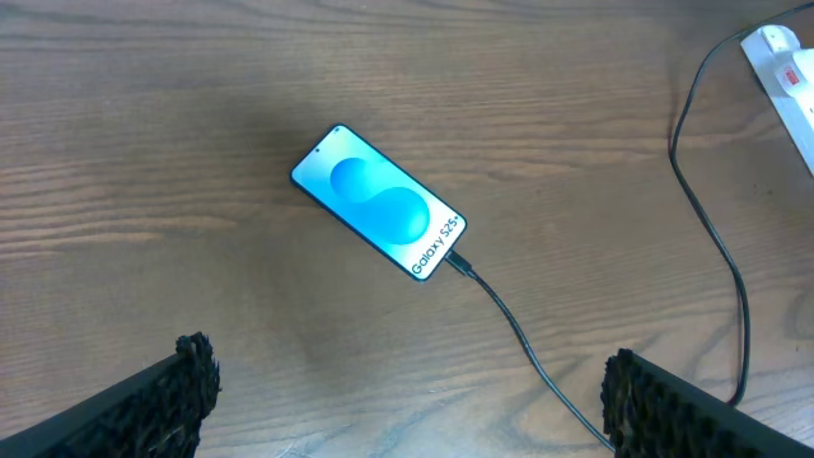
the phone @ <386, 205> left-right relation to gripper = Left.
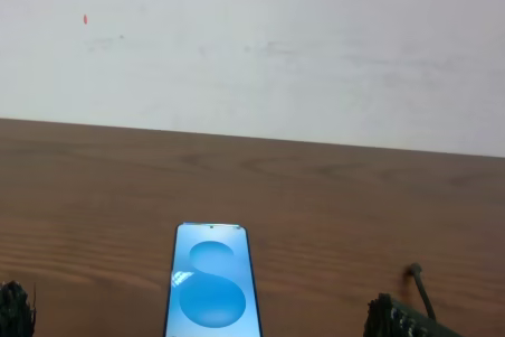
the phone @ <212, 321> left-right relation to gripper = Right.
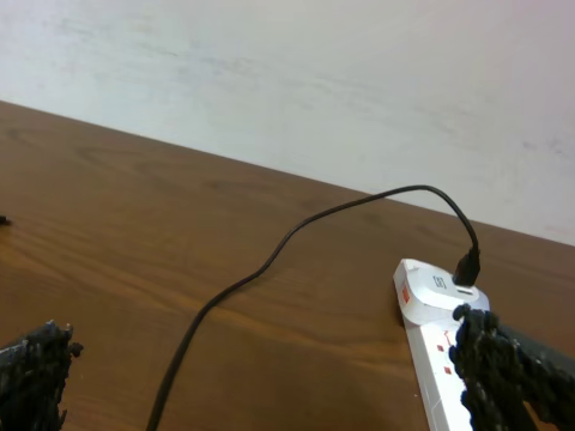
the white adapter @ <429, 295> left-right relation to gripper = Right.
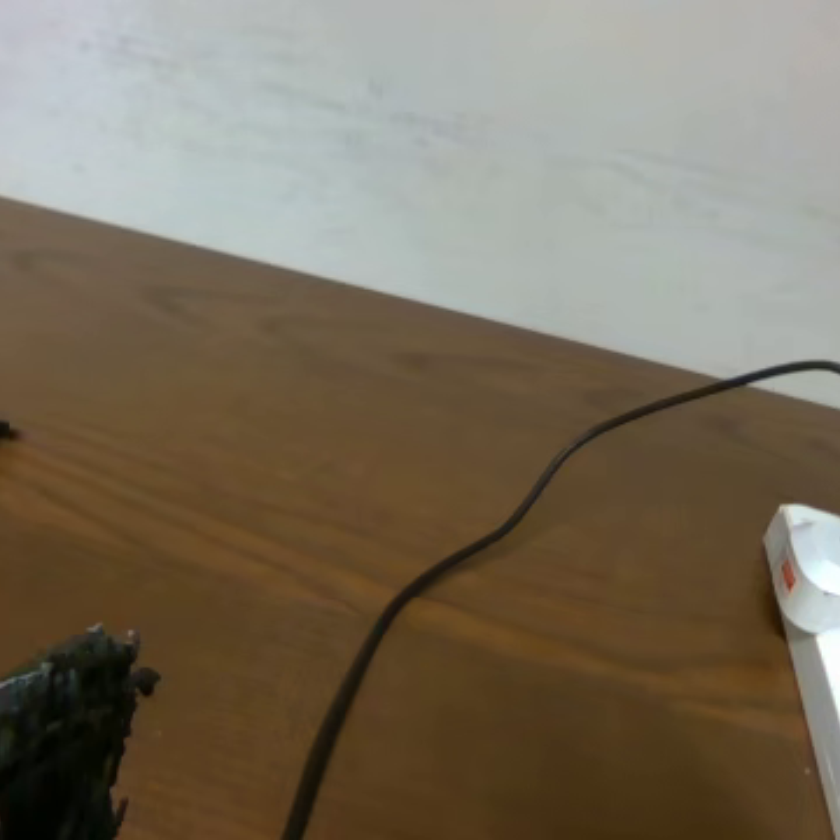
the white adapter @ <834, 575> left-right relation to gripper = Right.
